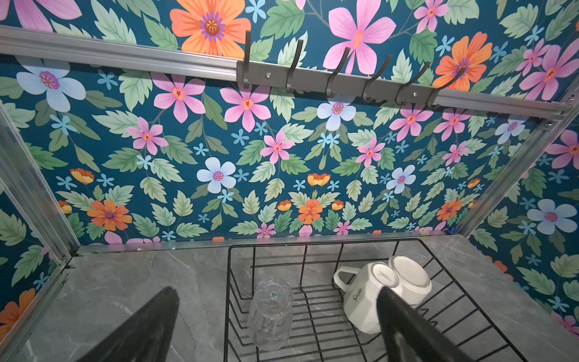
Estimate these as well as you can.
Which direction in the camera image, left or right, would you advise sending the gripper so it ends up farther from the white cup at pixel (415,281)?
left

Which way must the camera pan, right or left, for the white mug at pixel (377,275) to arrive at the middle of the frame?
right

With x increasing rightward, is the step dx from the image centre to the white mug positive?
yes

